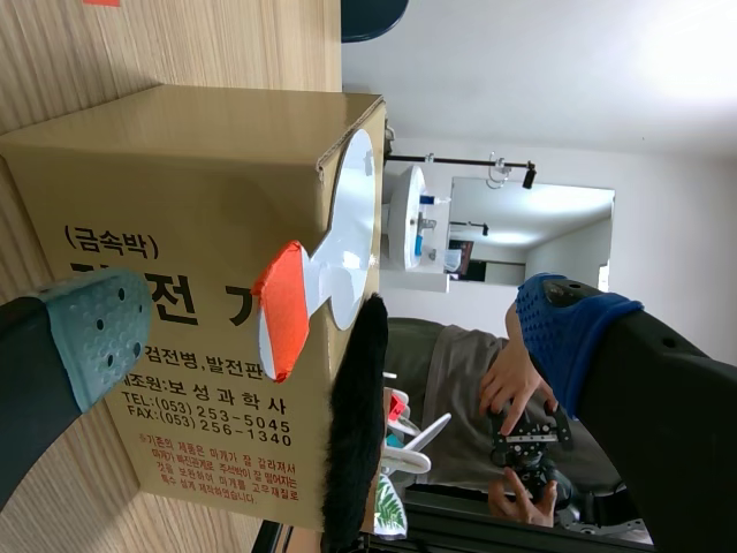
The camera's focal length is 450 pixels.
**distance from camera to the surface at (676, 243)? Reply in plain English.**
The depth is 2467 millimeters.

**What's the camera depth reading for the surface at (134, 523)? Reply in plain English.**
It's 221 millimeters away.

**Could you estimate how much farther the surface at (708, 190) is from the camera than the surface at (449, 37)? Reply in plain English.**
The surface at (708, 190) is farther by 759 millimeters.

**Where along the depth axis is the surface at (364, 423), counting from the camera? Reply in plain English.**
Roughly 177 millimeters from the viewpoint.

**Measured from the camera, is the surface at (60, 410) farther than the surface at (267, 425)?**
No.

